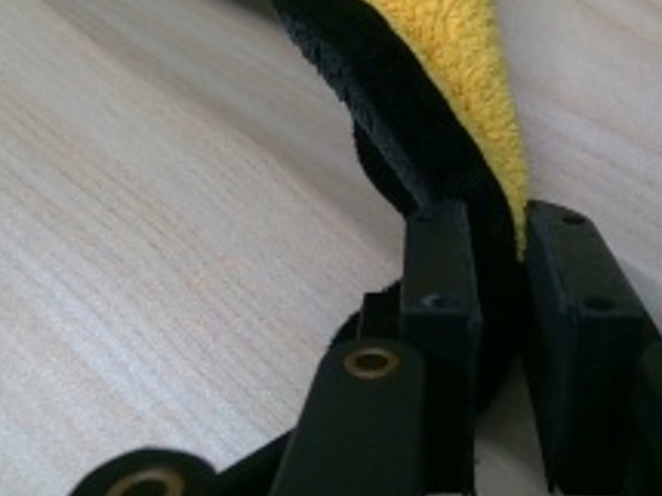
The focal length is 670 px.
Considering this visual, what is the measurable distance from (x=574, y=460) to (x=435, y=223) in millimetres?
33

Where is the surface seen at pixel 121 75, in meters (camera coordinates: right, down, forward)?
(-0.044, -0.037, 0.148)

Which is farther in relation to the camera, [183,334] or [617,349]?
[183,334]

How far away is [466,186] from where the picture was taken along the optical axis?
91 mm

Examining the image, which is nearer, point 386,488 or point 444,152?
point 386,488

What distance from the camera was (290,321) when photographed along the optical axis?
12.3 centimetres

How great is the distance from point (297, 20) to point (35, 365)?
79mm

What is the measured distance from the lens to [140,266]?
0.13 m

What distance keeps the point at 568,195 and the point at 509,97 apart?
21mm

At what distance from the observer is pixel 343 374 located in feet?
0.22

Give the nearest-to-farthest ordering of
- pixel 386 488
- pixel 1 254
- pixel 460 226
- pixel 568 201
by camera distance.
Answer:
pixel 386 488 < pixel 460 226 < pixel 568 201 < pixel 1 254

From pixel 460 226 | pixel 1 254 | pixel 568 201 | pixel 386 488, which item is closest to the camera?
pixel 386 488

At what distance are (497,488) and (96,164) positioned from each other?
9.9cm

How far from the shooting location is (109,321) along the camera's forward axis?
0.13 metres

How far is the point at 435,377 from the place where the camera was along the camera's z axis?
0.231ft

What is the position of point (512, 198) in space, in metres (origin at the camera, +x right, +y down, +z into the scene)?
(0.028, -0.008, 0.100)

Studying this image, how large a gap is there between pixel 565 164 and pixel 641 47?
3.1 cm

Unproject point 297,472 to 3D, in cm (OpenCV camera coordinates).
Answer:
(-0.2, 1.8, 5.5)

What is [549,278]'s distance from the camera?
0.250 feet

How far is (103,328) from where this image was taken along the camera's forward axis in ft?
0.43

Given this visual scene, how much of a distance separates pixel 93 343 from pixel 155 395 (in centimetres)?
1.6

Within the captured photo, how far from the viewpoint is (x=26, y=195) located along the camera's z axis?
0.470 feet
